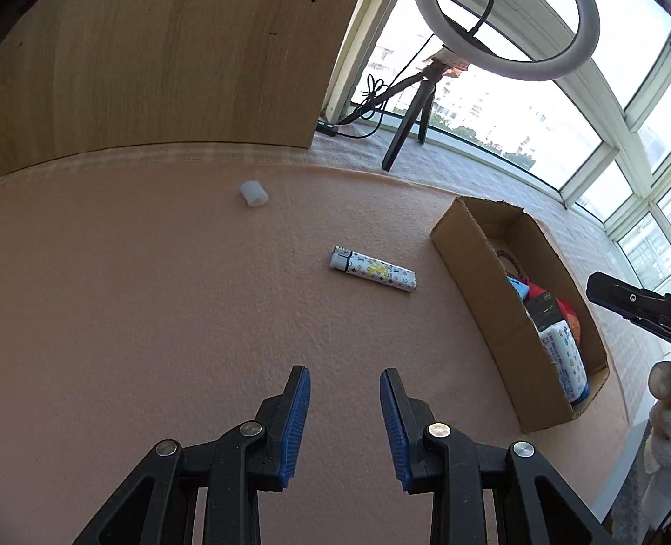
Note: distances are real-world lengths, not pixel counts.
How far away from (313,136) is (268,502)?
1.311ft

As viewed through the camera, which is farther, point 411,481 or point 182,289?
point 182,289

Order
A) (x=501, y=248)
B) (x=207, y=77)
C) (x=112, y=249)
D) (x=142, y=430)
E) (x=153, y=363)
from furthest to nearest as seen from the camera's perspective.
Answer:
(x=501, y=248), (x=207, y=77), (x=112, y=249), (x=153, y=363), (x=142, y=430)

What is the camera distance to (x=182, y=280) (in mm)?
203

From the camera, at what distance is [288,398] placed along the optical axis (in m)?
0.09

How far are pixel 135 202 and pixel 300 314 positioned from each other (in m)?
0.20

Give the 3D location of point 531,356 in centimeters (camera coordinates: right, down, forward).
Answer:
(17.6, 7.2, 20.6)

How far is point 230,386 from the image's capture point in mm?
169

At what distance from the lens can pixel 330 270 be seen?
252 mm

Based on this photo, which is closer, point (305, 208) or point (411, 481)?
point (411, 481)

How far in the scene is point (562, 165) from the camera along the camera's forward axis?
69.0cm

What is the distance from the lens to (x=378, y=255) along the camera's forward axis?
0.28 meters

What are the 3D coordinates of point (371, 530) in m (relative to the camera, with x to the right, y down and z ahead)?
(0.023, 0.170, 0.131)

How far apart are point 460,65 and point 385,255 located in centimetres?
31.8

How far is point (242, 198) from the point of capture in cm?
27.4

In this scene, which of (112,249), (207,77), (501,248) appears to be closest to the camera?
(112,249)

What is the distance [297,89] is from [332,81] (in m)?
0.14

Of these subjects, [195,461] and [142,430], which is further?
[142,430]

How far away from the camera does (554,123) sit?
554 millimetres

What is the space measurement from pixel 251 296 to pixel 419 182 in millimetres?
316

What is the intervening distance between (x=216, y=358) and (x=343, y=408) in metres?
0.09

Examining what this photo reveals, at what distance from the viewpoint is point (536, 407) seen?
0.20m

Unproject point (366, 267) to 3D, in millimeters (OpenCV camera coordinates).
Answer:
(28, -5, 254)
